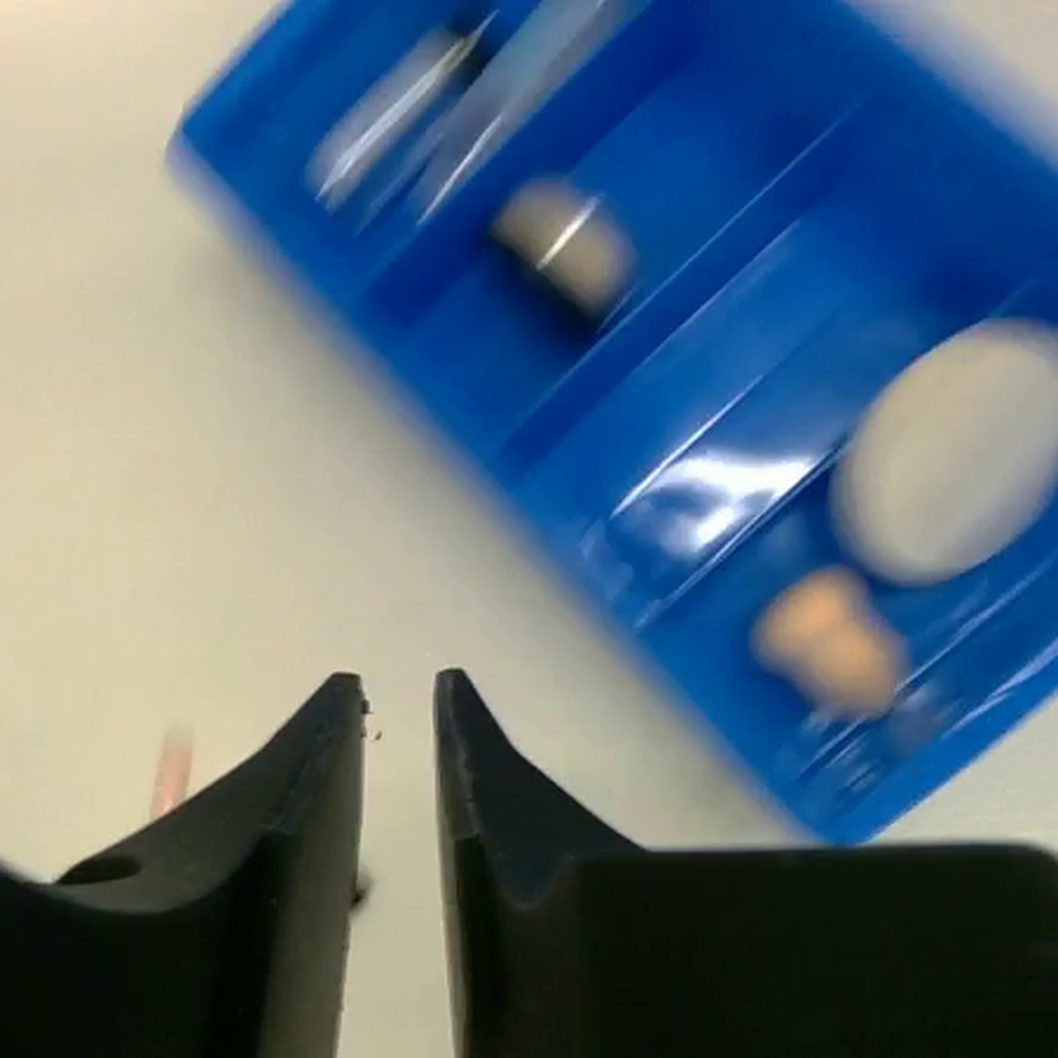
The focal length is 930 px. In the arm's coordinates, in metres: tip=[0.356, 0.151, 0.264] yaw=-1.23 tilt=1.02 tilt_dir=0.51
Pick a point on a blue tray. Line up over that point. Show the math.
Blue tray: pixel (825, 209)
Spot straight below the gripper: (570, 683)
Gap right in the image ≈ 0.104 m
Gap up in the image ≈ 0.179 m
Image right, in the arm's axes = (cos(yaw), sin(yaw)) = (cos(-1.23), sin(-1.23)) = (0.334, -0.942)
Image up, in the arm's axes = (-sin(yaw), cos(yaw)) = (0.942, 0.334)
Move = gap right * image right + gap up * image up = 0.104 * (0.334, -0.942) + 0.179 * (0.942, 0.334) = (0.203, -0.038) m
New position = tip + move = (0.356, 0.151) + (0.203, -0.038) = (0.559, 0.113) m
Distance to move = sqrt(0.203^2 + (-0.038)^2) = 0.207 m
Lined up before the move (within 0.02 m)? 0.207 >= 0.02, so no
